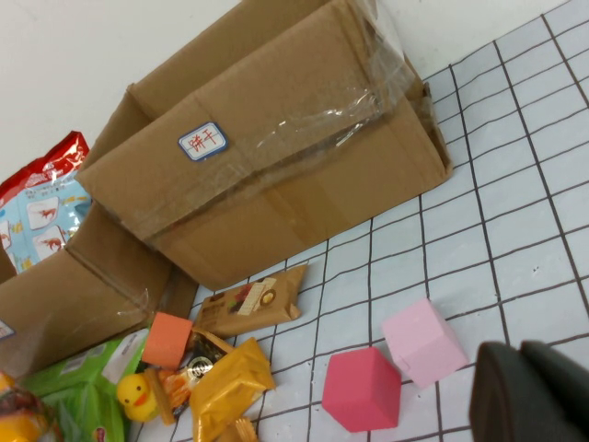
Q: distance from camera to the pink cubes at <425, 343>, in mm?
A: 341mm
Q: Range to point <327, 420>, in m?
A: 0.389m
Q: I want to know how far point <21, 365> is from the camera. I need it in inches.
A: 24.4in
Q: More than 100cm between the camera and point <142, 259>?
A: no
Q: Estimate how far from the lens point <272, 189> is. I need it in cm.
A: 48.6cm
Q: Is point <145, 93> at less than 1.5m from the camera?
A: yes
